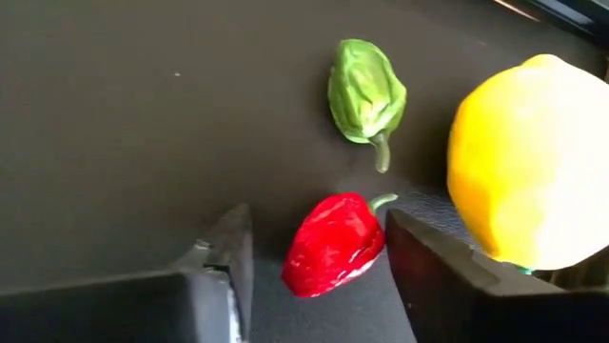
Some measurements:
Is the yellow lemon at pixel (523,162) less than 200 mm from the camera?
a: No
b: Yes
b
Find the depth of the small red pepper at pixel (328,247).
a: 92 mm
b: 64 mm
a
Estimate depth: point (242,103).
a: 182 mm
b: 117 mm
b
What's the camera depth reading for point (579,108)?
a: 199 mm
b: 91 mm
b
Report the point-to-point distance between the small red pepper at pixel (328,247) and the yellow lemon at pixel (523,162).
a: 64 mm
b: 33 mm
a
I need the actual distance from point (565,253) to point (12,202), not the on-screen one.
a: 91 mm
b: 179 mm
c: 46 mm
b
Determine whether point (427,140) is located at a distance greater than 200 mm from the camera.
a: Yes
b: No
b
